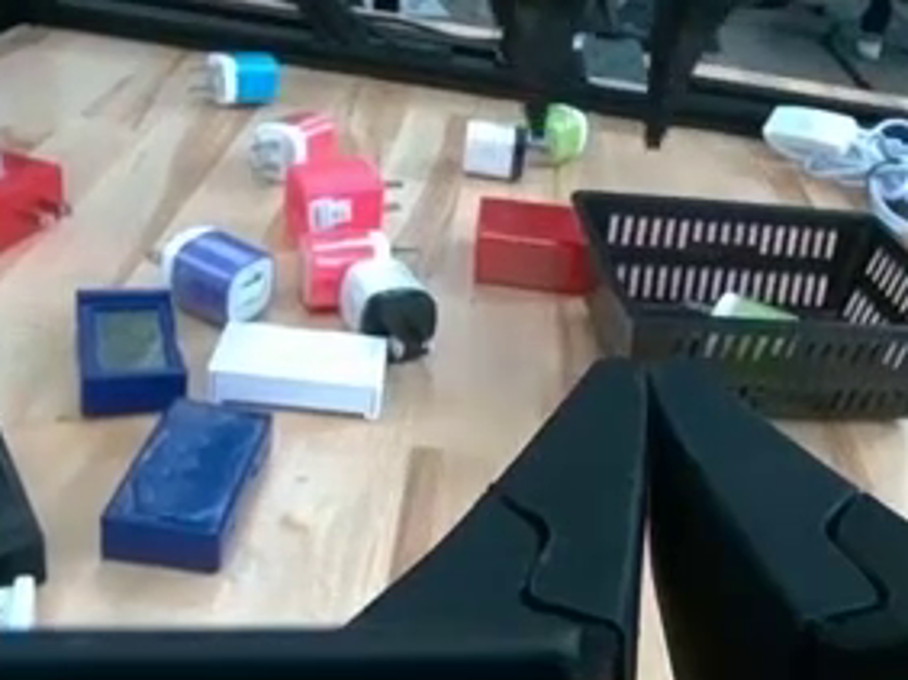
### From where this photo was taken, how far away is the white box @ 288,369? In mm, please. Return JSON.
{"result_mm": 380}

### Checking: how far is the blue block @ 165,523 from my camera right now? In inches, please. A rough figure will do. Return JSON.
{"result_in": 12}

